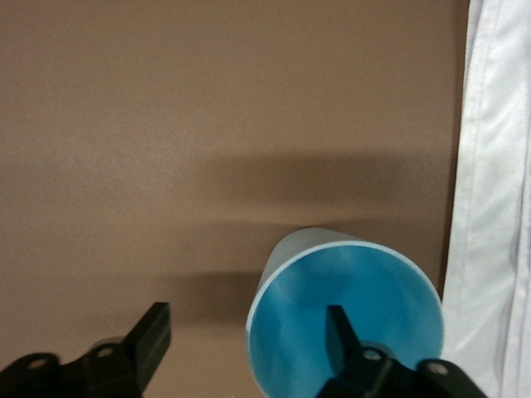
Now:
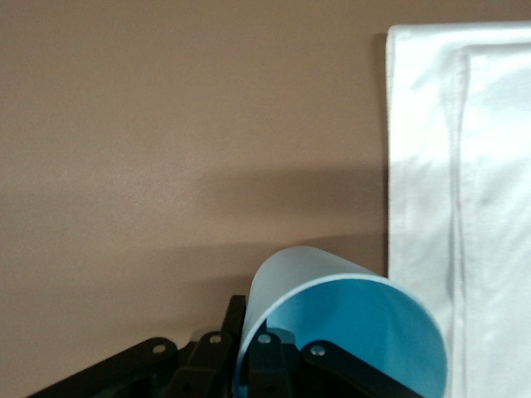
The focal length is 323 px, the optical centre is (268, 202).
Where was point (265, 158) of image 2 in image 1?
[329, 108]
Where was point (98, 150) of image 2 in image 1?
[149, 89]
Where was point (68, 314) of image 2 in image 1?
[111, 263]
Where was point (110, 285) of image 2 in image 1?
[157, 235]
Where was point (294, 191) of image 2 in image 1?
[356, 144]
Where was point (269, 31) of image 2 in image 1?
out of view
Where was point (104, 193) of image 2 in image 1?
[153, 136]
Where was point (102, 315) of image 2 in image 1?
[147, 266]
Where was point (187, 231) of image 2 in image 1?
[240, 182]
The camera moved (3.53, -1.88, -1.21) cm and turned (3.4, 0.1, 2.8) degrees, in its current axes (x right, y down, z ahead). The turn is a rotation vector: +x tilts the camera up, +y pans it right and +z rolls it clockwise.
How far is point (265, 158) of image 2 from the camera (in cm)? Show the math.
In image 1: (329, 108)
Lens distortion: small
Corrected for the turn = (329, 108) rotated by (-3.4, -0.1, -2.8) degrees = (323, 126)
Disparity in x = 323 − 265 = 58 px
Pixels from centre = 323 − 268 = 55 px
Depth = (focal length × move right − pixels from centre × move ahead) / disparity = (323 × 3.53 − 55 × (-1.21)) / 58 = (1140.19 − (-66.55)) / 58 = 1206.74 / 58 = 20.8 cm
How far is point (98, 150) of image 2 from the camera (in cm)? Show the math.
In image 1: (149, 89)
Lens distortion: small
Corrected for the turn = (149, 89) rotated by (-3.4, -0.1, -2.8) degrees = (146, 116)
Disparity in x = 146 − 98 = 48 px
Pixels from centre = 146 − 268 = -122 px
Depth = (focal length × move right − pixels from centre × move ahead) / disparity = (323 × 3.53 − (-122) × (-1.21)) / 48 = (1140.19 − 147.62) / 48 = 992.57 / 48 = 20.7 cm
